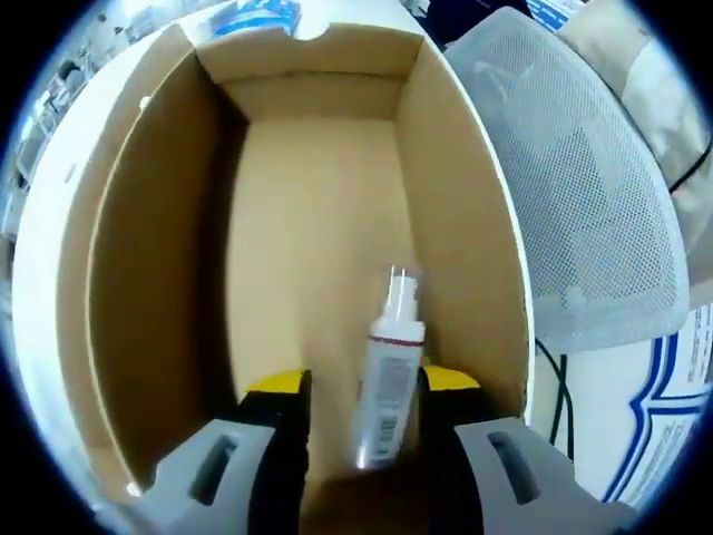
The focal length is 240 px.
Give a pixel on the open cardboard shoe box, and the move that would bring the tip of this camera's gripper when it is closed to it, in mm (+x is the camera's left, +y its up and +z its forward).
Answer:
[451, 223], offset (-44, 71, -17)

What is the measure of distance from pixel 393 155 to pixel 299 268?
11.3 centimetres

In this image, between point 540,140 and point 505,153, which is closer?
point 540,140

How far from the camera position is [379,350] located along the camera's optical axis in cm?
10.7

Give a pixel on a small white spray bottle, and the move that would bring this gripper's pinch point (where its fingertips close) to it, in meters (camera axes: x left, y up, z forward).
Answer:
[384,385], offset (-0.012, -0.006, -0.023)

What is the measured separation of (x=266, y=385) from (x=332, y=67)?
0.625 feet

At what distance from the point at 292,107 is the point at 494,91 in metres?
0.27

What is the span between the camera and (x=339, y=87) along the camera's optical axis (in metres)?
0.14

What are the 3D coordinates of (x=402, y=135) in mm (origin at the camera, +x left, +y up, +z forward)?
(-29, 101, 161)

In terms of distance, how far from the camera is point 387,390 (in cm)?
10.1

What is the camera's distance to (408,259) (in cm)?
15.5

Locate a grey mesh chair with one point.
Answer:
(579,191)

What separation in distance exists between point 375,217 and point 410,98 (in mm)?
93

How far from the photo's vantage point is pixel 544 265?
179mm

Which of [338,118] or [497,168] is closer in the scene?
[497,168]

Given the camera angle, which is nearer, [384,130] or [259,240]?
[259,240]

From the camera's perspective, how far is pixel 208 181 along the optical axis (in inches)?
5.15

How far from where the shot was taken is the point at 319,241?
0.15 meters

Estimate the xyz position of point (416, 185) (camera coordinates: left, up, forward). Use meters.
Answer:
(-0.033, 0.052, 0.146)

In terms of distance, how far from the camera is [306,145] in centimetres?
16.1
